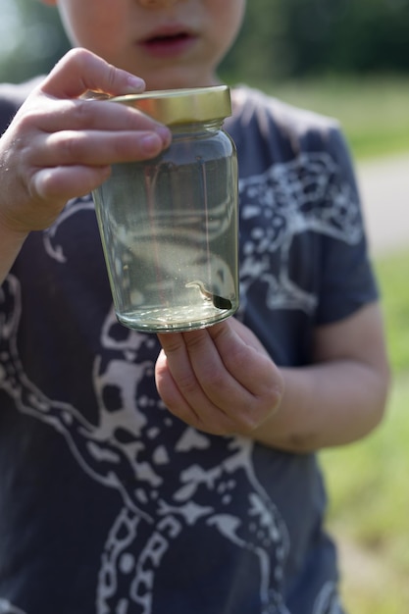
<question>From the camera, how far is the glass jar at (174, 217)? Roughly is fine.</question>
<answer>69cm.</answer>
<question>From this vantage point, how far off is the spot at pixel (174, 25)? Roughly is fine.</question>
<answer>86cm.</answer>
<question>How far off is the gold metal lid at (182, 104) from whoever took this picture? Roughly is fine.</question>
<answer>66cm.</answer>
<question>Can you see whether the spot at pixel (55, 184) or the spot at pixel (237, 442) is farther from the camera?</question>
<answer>The spot at pixel (237, 442).</answer>
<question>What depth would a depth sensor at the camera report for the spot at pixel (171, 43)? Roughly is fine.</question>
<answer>87cm.</answer>
